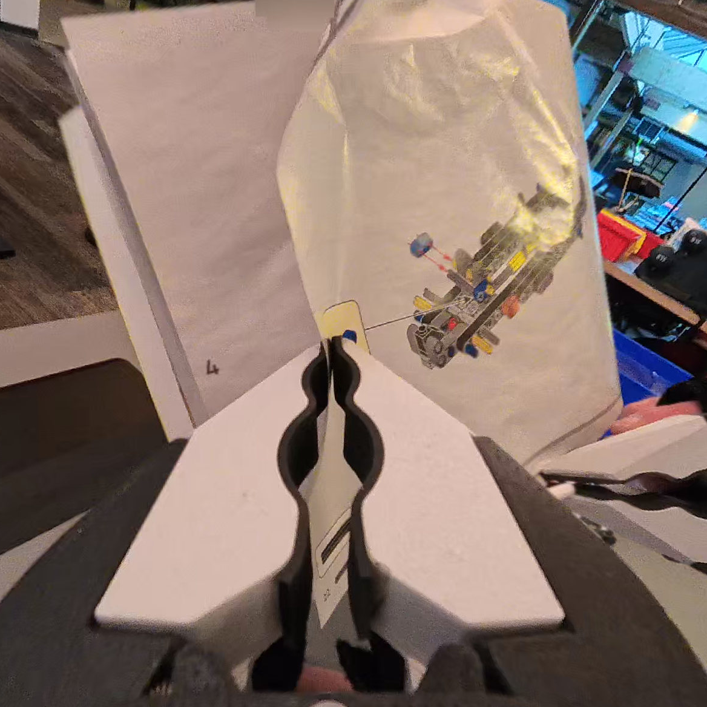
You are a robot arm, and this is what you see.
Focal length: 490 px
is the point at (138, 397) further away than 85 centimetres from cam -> No
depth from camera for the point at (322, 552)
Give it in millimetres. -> It's roughly 157 millimetres from the lens.
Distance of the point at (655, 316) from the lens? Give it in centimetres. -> About 184.8 centimetres from the camera.
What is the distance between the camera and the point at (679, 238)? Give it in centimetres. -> Estimated at 197.9 centimetres.
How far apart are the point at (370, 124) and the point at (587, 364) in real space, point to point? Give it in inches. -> Roughly 6.1 inches.
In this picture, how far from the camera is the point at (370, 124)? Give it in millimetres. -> Depth: 153 millimetres.
